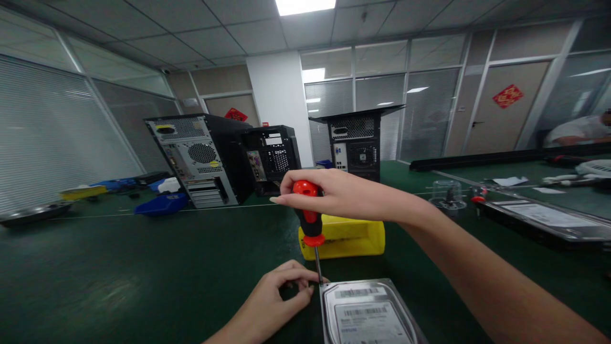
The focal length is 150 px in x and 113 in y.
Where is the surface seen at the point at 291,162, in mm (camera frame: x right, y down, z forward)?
(-69, -47, 579)

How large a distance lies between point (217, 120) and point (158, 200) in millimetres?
504

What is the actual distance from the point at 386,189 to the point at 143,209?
2.747 feet

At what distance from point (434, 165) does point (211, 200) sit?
1.110 meters

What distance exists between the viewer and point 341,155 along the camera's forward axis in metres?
0.547

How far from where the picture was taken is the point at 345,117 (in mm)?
489

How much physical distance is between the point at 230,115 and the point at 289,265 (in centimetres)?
374.0

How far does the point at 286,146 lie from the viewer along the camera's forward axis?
539 millimetres

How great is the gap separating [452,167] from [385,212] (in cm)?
99.2

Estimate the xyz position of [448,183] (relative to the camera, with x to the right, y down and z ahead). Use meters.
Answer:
(0.367, 0.042, 0.391)

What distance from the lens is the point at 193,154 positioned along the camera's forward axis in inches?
19.64

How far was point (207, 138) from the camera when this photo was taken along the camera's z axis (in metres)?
0.477

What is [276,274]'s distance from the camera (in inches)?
8.21

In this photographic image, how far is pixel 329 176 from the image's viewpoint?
0.140m

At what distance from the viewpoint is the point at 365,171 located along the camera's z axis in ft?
1.819

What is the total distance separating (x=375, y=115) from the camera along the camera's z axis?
0.464m

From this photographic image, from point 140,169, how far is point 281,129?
356.1 centimetres

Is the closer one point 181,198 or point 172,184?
point 181,198

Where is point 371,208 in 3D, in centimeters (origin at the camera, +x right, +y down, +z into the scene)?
(4.9, 3.9, 11.6)

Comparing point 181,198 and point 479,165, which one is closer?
point 181,198
